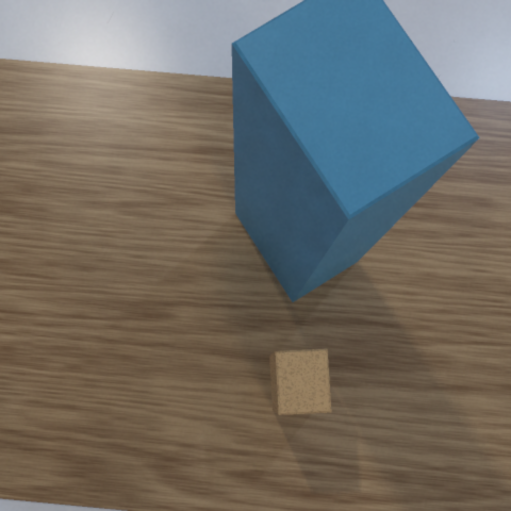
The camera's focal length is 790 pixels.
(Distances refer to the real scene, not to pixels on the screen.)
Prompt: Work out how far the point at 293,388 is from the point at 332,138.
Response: Approx. 15.2 cm

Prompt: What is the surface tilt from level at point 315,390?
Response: Approx. 0°

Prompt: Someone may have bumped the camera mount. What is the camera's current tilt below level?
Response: Approx. 81°

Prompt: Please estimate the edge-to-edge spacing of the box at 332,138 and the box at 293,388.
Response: Approx. 2.5 cm

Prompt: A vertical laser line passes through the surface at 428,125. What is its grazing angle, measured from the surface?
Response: Approx. 90°

